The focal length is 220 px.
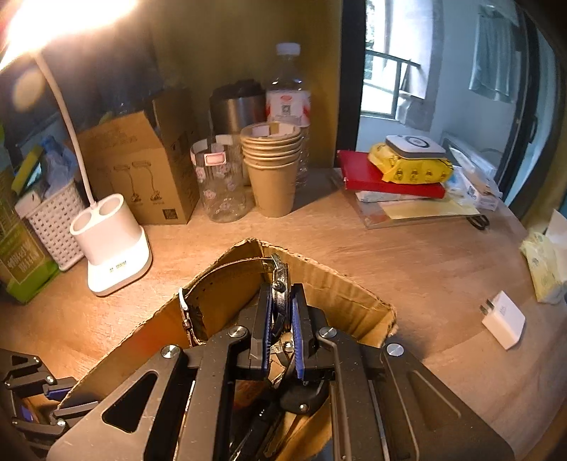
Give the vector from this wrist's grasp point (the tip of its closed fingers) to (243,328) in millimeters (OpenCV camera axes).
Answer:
(-16, 2, -49)

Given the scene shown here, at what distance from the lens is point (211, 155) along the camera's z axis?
0.726ft

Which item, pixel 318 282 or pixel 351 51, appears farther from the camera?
pixel 351 51

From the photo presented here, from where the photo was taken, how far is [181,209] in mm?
275

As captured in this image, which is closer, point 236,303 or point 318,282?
point 318,282

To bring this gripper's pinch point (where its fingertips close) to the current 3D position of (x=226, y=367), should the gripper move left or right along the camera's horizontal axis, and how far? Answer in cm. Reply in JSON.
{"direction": "left", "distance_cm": 1.8}

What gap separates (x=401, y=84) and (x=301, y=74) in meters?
2.135

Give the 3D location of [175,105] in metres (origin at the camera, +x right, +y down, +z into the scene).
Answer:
(-0.136, -0.164, 0.226)

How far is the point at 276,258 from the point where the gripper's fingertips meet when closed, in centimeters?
2.1

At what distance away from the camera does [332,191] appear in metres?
0.342

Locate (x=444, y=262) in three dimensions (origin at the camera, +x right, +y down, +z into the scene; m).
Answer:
(0.214, 0.040, 0.224)

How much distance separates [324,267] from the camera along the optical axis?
0.493 ft

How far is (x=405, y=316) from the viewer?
183mm

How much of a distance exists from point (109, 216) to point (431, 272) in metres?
0.393

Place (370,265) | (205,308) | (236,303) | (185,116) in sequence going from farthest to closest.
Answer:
(185,116) → (370,265) → (236,303) → (205,308)

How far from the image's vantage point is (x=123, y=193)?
252 millimetres

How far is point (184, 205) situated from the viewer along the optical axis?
28.1 cm

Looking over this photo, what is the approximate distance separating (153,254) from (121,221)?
0.062 m

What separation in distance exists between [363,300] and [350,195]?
0.221 metres

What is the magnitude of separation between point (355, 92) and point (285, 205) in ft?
0.991

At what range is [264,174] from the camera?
0.248 meters

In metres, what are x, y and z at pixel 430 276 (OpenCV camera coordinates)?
(0.179, 0.053, 0.212)

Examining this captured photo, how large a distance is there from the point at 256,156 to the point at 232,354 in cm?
21.0

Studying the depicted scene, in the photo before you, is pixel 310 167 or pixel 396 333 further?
pixel 310 167

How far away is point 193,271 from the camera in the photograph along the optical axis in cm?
23.4

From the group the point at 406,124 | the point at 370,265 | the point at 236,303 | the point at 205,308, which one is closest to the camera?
the point at 205,308

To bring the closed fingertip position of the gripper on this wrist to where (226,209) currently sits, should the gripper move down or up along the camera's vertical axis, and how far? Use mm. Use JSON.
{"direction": "up", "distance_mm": 65}
